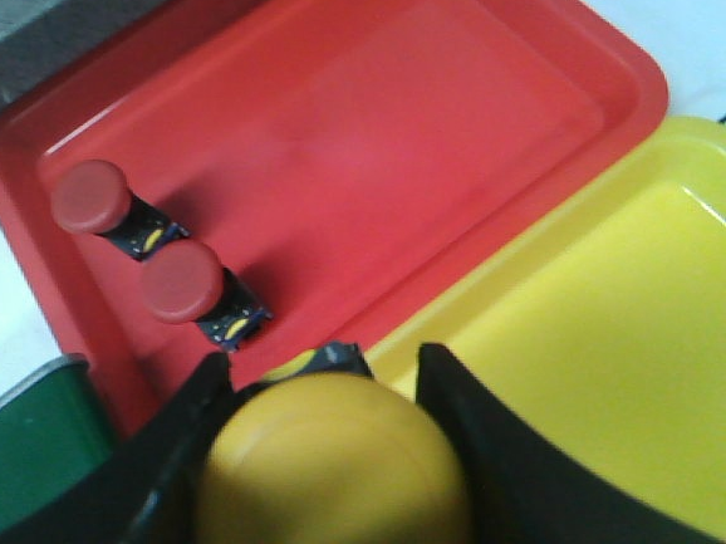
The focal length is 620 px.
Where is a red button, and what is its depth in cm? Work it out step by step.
Pixel: (91, 199)
Edges: (52, 196), (130, 196)
Size in the image = 130 − 52 = 78 px
Actual size ≈ 3.7 cm
Distance = focal length × actual size ÷ size in the image = 620 × 3.7 ÷ 78 = 29.4 cm
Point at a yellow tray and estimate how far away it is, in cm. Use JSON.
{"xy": [590, 324], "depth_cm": 30.0}
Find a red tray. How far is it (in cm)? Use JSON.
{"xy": [358, 119], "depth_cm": 36.9}
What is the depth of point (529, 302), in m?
0.310
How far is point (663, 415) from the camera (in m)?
0.280
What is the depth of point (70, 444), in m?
0.263
